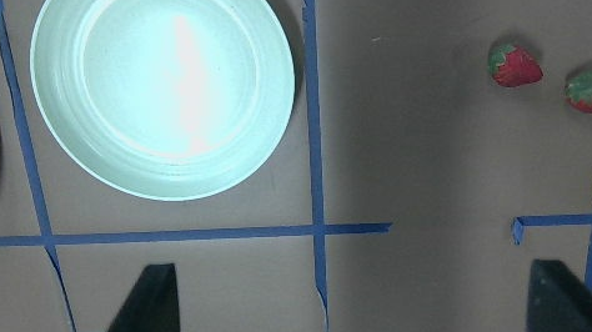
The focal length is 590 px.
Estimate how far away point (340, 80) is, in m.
0.459
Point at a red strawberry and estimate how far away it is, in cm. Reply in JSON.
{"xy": [512, 66], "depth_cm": 42.5}
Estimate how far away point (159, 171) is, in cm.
47.5
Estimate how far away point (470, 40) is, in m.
0.447
